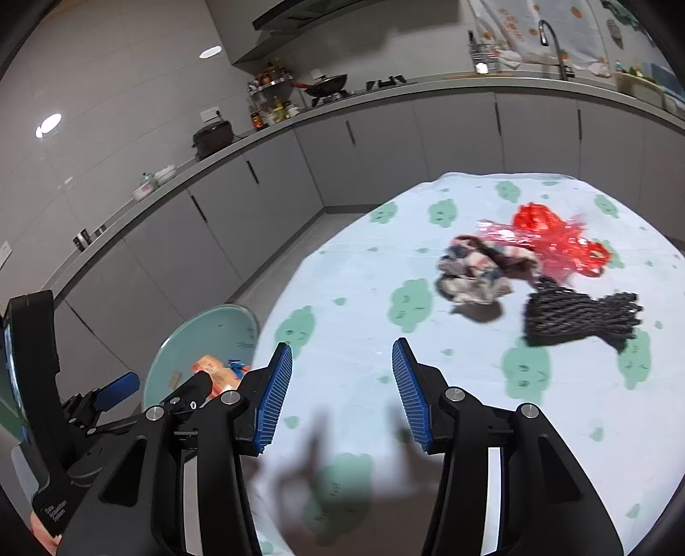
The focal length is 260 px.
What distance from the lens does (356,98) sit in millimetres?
1180

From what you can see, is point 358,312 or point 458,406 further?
point 358,312

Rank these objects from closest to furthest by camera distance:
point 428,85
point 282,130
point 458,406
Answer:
point 458,406
point 428,85
point 282,130

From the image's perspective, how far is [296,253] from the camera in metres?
1.67

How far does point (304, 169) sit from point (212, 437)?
5.981 feet

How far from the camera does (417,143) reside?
122.2 cm

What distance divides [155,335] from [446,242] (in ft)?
4.20

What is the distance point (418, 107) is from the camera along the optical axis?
1.07m

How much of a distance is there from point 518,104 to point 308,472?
4.596 feet

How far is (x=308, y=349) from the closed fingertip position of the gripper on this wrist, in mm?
121

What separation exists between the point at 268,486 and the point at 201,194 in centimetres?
130.5

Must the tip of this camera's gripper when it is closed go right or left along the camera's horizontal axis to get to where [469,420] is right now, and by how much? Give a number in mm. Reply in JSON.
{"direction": "right", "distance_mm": 37}

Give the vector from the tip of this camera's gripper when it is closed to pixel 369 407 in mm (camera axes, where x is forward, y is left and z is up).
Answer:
(54, -22, -59)

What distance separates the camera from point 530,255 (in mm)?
212

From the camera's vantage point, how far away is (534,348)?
17.0 centimetres

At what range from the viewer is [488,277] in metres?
0.20

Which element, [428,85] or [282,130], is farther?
[282,130]

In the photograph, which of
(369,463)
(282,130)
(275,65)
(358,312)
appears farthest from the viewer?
(275,65)

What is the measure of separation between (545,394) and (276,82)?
2370 millimetres

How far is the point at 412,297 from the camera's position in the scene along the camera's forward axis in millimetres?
260

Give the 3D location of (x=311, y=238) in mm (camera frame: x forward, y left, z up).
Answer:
(1755, 185, 289)

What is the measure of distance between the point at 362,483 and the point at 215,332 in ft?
1.14

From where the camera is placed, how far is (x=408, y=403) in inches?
3.45

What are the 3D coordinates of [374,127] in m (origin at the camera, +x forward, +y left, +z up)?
(1.274, -0.197, 0.848)

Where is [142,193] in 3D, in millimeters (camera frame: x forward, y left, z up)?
(1103, 1080, 480)

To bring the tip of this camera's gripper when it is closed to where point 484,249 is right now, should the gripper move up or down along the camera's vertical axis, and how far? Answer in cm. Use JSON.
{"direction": "up", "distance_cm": 6.6}

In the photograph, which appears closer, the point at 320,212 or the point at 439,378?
the point at 439,378
